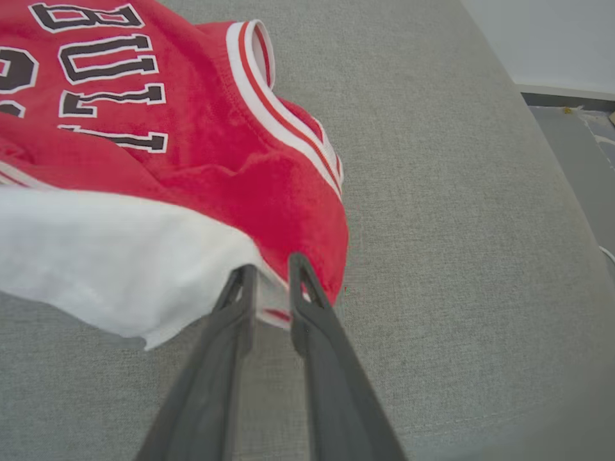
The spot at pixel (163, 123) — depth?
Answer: approximately 19.0 centimeters
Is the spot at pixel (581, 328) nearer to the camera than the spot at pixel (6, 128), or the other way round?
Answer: the spot at pixel (6, 128)
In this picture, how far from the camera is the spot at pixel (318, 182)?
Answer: approximately 15.7 centimeters
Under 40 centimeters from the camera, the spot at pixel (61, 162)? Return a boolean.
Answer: true
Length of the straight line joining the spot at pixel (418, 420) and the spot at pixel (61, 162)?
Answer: approximately 23.7 centimeters
